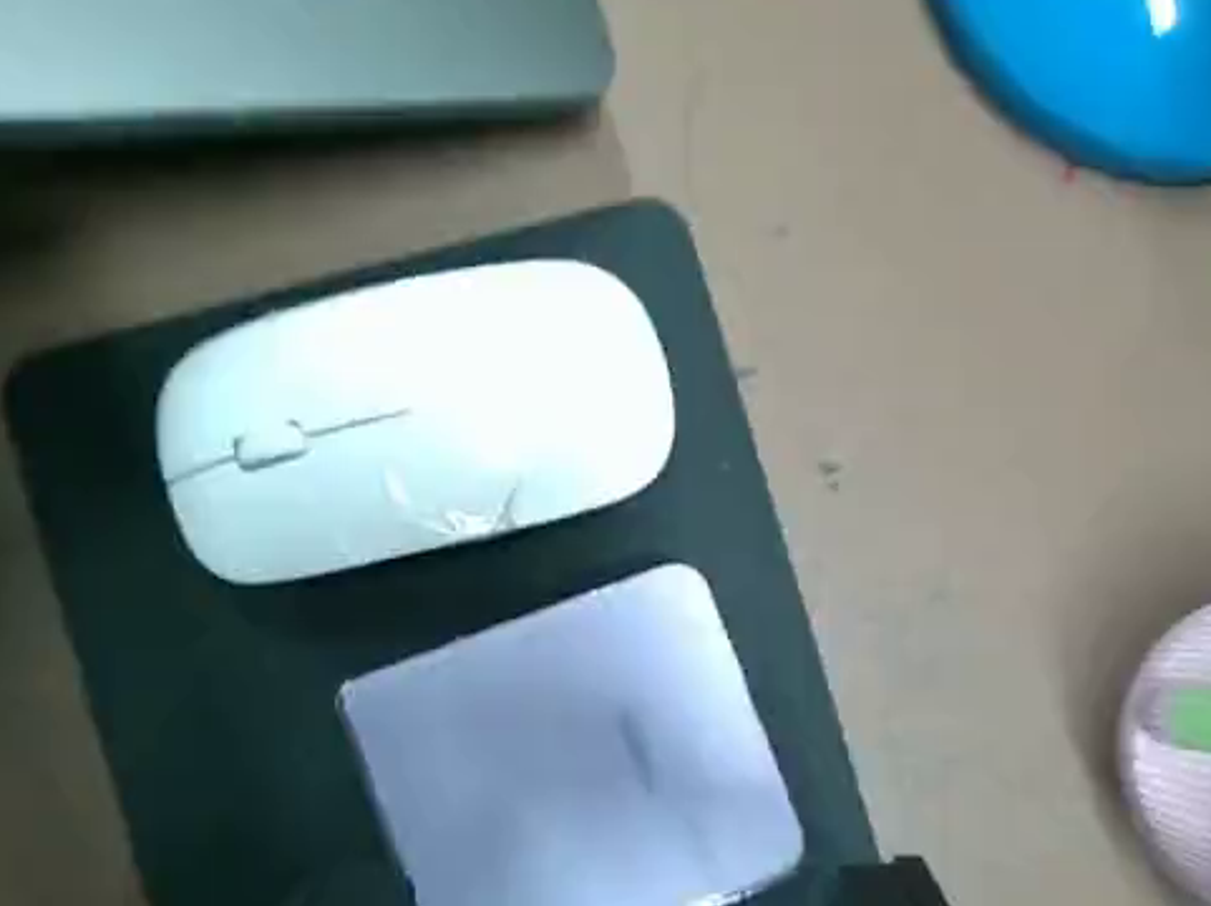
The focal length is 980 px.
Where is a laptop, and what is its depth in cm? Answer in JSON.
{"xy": [8, 51], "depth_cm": 16.4}
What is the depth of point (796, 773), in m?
0.237
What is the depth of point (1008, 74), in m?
0.242
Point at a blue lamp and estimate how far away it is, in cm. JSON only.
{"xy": [1156, 71], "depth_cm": 24.6}
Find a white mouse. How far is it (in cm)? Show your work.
Position in the image: (434, 411)
Endpoints: (161, 473), (664, 358)
Apparent size = √((664 - 161)² + (473 - 358)²) = 516 px
Physical size ≈ 11.1 cm
Distance from the camera = focal length × physical size / apparent size = 980 × 11.1 / 516 = 21.1 cm
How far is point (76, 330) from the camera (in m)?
0.222
